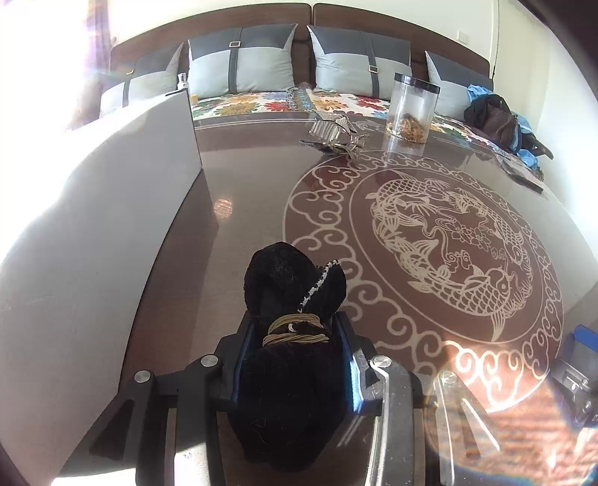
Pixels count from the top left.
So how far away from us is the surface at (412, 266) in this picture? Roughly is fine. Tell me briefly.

The surface at (412, 266) appears at a camera distance of 16 cm.

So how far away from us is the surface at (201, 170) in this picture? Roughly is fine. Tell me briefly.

The surface at (201, 170) appears at a camera distance of 24 cm.

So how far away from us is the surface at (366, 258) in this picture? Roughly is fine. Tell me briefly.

The surface at (366, 258) appears at a camera distance of 16 cm.

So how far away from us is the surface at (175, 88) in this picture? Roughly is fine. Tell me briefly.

The surface at (175, 88) appears at a camera distance of 85 cm.

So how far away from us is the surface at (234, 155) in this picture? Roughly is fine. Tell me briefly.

The surface at (234, 155) appears at a camera distance of 26 cm.

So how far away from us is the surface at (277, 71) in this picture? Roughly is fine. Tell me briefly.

The surface at (277, 71) appears at a camera distance of 81 cm.

